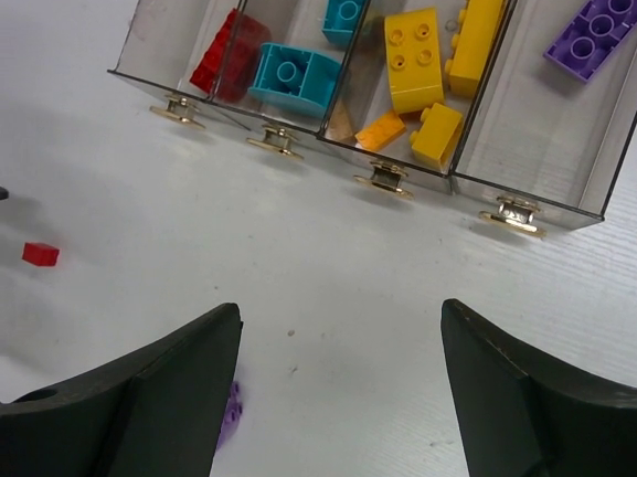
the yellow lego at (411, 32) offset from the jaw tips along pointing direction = 7.4 in
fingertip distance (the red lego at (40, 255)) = 13.3 in
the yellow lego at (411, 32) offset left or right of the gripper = right 1.6 in
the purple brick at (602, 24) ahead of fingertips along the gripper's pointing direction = 7.3 in
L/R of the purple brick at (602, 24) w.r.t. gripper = right
